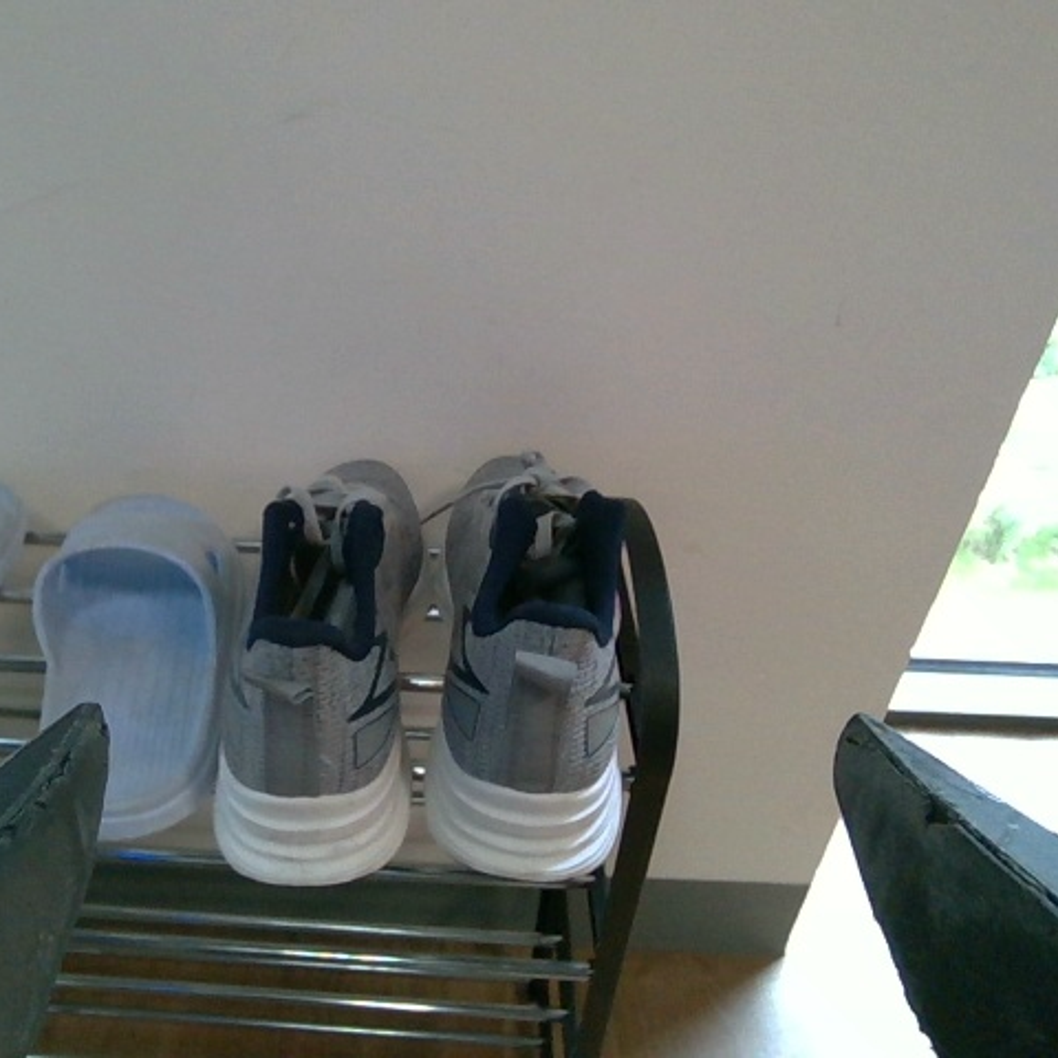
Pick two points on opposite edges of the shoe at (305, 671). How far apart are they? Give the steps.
True span ≈ 6.4 cm
Opposite edges: (240, 668), (394, 676)
Span in pixels = √((394 − 240)² + (676 − 668)²) = 154 px
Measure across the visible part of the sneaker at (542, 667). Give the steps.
True span ≈ 6.6 cm
Opposite edges: (449, 667), (616, 668)
Span in pixels = √((616 − 449)² + (668 − 667)²) = 167 px
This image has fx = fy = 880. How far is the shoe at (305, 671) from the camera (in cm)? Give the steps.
Depth = focal length × true span ÷ span in pixels = 880 × 6.4 ÷ 154 = 36.6 cm
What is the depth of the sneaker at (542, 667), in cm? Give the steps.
Depth = focal length × true span ÷ span in pixels = 880 × 6.6 ÷ 167 = 34.8 cm
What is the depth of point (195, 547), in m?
0.442
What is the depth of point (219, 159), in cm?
47.2
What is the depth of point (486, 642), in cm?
33.4
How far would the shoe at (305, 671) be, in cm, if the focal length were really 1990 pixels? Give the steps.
Depth = focal length × true span ÷ span in pixels = 1990 × 6.4 ÷ 154 = 82.7 cm
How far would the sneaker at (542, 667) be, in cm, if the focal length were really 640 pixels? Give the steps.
Depth = focal length × true span ÷ span in pixels = 640 × 6.6 ÷ 167 = 25.3 cm
